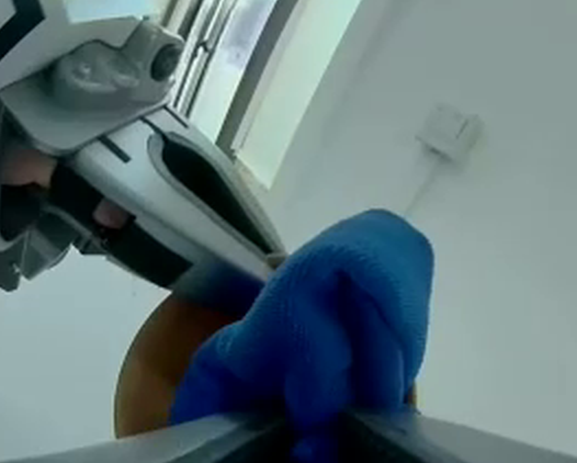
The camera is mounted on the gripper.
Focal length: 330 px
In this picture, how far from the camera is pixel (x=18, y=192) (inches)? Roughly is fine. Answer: 4
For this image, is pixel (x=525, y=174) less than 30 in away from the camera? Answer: Yes
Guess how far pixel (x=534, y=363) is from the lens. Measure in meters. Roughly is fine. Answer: 0.37
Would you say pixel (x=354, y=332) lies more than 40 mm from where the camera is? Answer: Yes
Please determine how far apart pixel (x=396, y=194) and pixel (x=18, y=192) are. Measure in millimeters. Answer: 572
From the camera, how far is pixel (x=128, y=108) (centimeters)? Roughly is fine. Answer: 13
